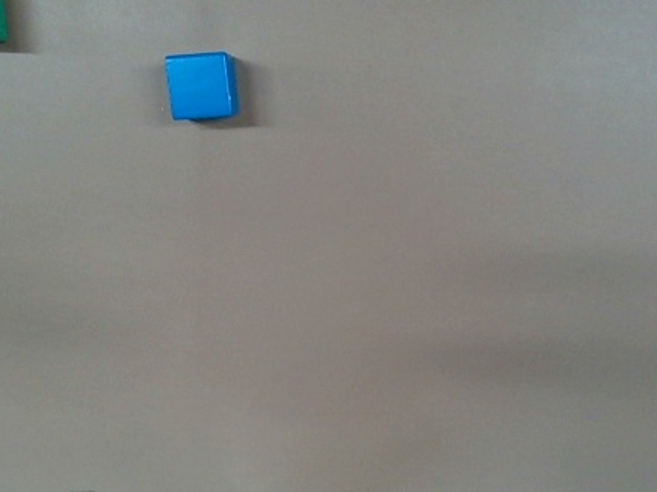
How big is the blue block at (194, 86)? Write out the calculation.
True size ~ 5.4 cm
Edges: (169, 89), (235, 82)
Size in pixels = sqrt((235 - 169)**2 + (89 - 82)**2) = 66 px
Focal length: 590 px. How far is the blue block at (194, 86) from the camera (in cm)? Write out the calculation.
Depth = focal length * true size / size in pixels = 590 * 5.4 / 66 = 48.3 cm
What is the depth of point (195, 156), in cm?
53.2
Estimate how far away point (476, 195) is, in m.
0.536
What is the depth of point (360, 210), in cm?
54.4
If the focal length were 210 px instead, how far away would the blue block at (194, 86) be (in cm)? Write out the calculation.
Depth = focal length * true size / size in pixels = 210 * 5.4 / 66 = 17.2 cm
